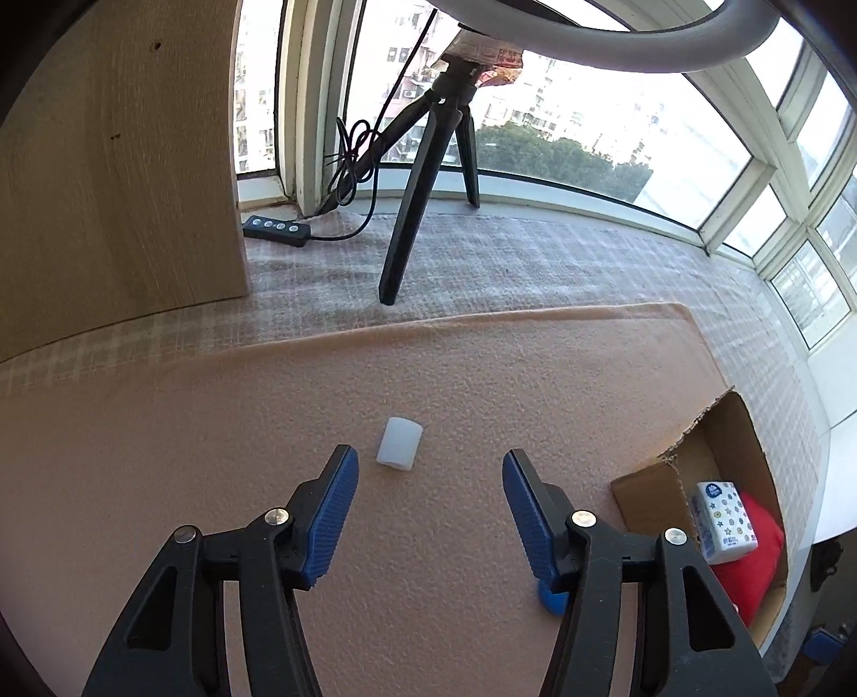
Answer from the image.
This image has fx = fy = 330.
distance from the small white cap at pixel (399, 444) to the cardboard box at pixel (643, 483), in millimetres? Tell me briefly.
approx 167 millimetres
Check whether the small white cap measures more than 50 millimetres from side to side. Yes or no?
no
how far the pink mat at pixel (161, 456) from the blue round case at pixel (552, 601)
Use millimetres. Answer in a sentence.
I'd say 263 millimetres.
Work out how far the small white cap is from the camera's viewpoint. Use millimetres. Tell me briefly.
Roughly 189 millimetres from the viewpoint.
